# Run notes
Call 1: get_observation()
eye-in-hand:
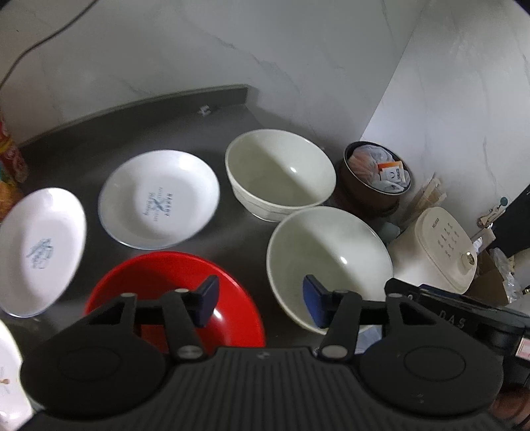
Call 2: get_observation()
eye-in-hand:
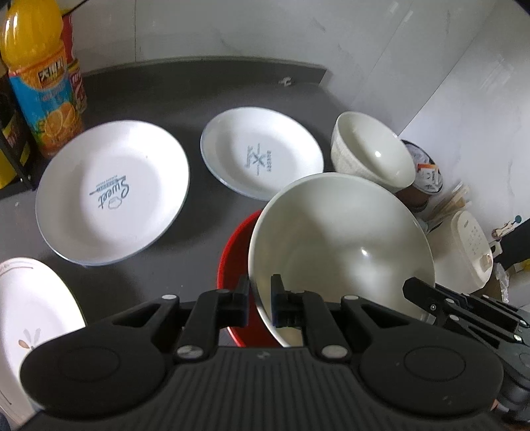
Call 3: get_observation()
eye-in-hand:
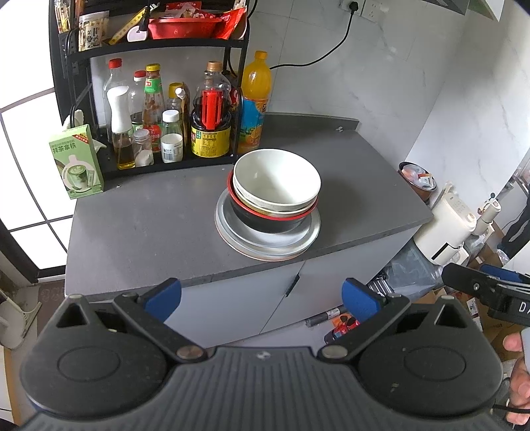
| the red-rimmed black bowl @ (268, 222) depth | 0.42 meters. |
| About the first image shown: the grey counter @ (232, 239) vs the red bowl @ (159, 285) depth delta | 0.10 meters. |
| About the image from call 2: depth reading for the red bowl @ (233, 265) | 0.20 meters. |
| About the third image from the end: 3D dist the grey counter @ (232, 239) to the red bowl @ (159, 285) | 0.13 meters. |
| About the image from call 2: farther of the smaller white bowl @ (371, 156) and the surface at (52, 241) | The smaller white bowl @ (371, 156). |
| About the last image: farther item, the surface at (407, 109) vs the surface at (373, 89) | The surface at (407, 109). |
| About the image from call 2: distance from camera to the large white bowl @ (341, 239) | 0.22 meters. |
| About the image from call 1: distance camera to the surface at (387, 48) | 0.56 meters. |
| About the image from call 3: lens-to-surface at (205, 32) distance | 0.42 meters. |
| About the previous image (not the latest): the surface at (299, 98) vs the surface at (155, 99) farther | The surface at (299, 98). |
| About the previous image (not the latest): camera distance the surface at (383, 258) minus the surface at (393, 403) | 0.17 meters. |
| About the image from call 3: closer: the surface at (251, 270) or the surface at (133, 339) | The surface at (133, 339). |
